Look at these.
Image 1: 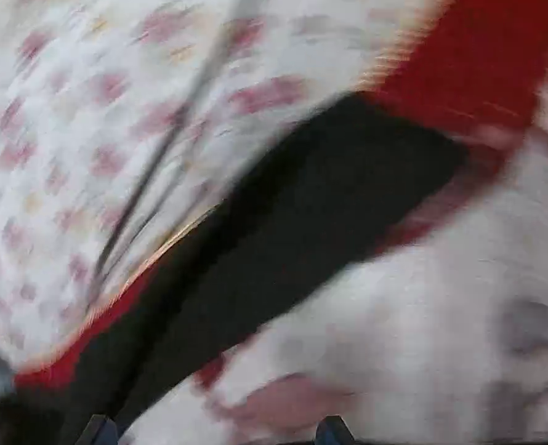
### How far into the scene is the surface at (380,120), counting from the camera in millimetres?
218 millimeters

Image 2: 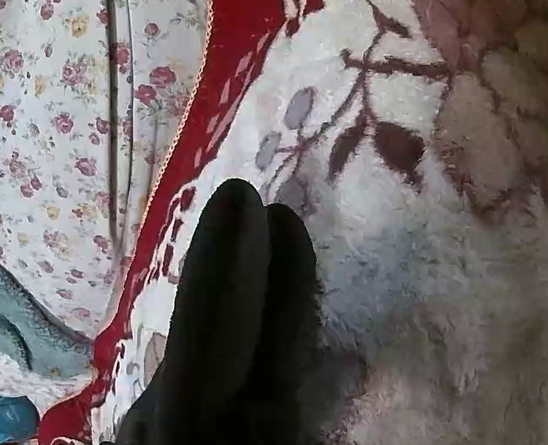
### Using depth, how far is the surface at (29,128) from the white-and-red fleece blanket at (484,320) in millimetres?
498 millimeters

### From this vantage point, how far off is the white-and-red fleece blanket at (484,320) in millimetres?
99 millimeters

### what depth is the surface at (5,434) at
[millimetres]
932 millimeters

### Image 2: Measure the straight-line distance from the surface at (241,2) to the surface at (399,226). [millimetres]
244 millimeters

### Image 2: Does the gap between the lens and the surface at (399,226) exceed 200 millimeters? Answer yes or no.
No

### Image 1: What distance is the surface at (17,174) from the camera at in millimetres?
299 millimeters

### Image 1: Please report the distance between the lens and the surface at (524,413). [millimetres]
95 millimeters

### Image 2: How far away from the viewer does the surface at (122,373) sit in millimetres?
428 millimeters

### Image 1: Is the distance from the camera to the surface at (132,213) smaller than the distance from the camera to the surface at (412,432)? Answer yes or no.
No

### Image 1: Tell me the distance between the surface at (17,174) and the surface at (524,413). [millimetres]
397 millimeters

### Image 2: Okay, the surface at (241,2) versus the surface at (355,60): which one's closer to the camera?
The surface at (355,60)

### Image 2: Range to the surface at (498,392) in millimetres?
88 millimeters

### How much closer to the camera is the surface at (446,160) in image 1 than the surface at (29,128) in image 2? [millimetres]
221 millimeters

